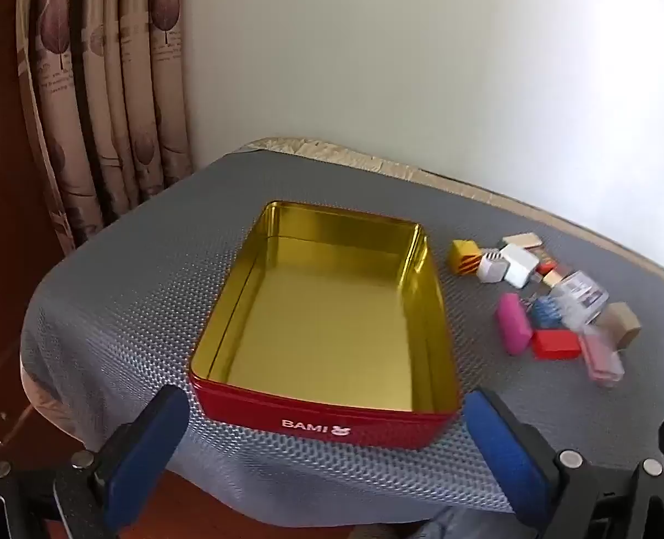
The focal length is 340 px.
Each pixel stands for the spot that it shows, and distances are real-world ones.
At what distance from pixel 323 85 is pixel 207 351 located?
1.986 feet

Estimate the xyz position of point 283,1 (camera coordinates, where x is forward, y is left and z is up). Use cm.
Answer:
(53.7, 9.8, 55.6)

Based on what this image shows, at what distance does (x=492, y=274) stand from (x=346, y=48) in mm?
507

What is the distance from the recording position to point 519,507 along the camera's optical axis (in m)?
0.061

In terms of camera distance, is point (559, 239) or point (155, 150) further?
point (155, 150)

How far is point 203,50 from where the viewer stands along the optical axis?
25.78 inches

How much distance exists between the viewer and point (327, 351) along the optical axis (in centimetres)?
27.8

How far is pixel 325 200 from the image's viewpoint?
0.491 meters

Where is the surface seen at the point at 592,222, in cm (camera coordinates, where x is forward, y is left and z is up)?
(56.3, -55.1, 10.8)

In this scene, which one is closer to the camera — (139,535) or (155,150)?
(139,535)

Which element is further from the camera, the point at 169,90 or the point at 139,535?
the point at 169,90

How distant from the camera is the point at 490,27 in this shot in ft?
1.453

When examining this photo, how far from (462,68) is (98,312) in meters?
0.666

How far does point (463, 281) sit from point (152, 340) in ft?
1.083

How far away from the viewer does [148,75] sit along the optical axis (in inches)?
24.30

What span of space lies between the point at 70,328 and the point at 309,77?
62.1 centimetres

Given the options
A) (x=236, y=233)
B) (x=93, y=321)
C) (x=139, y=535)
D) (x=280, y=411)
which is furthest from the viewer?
(x=139, y=535)

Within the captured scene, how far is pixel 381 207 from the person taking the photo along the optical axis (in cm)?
49.0

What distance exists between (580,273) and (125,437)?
0.482m

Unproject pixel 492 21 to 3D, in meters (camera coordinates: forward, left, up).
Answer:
(0.435, -0.282, 0.443)

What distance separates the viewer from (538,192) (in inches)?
23.12

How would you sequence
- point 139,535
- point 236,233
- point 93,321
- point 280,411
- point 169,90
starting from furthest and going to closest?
point 169,90, point 139,535, point 236,233, point 93,321, point 280,411

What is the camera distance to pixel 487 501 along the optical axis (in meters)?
0.182
